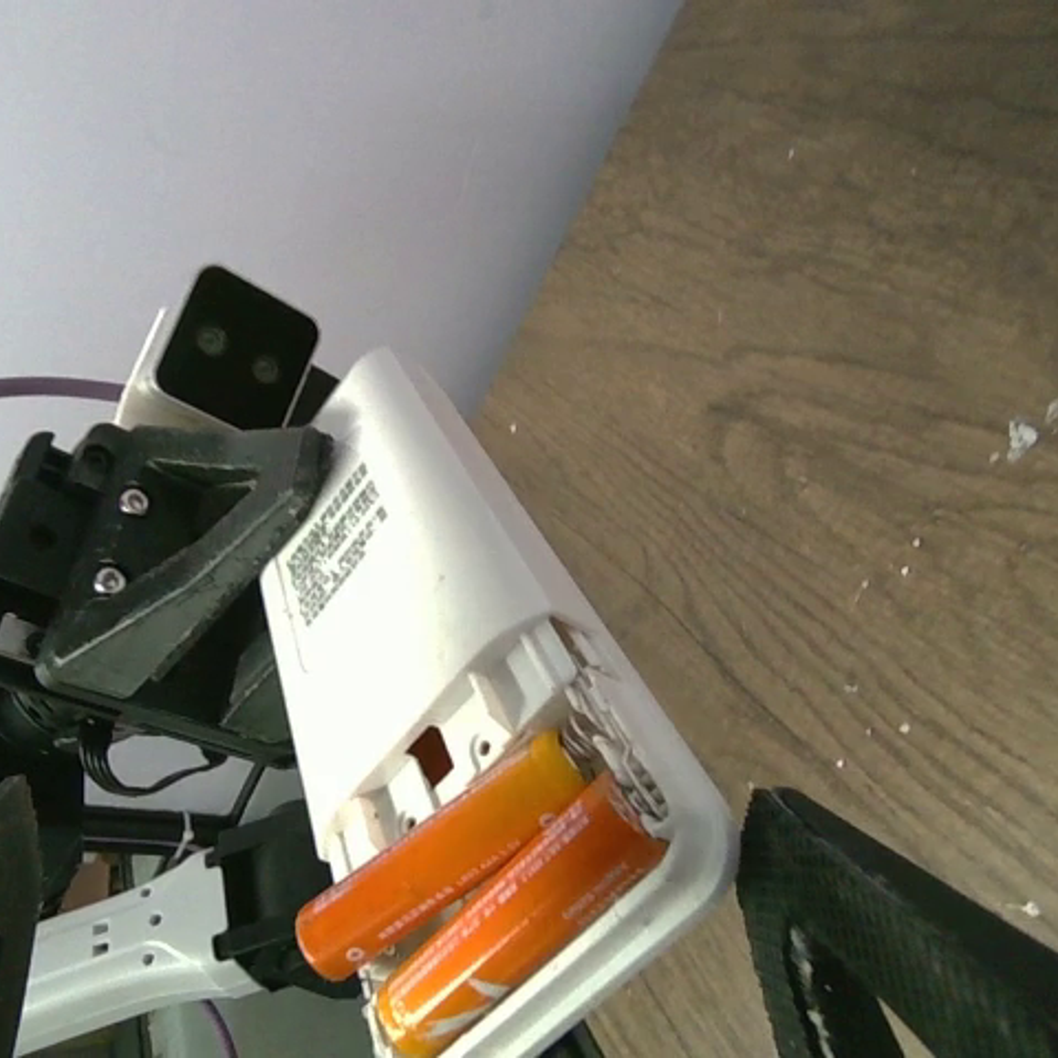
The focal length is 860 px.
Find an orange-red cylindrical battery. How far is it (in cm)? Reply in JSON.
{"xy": [393, 893], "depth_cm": 10.5}
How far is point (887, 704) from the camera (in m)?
0.333
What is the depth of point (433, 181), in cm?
61.1
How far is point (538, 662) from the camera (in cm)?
10.8
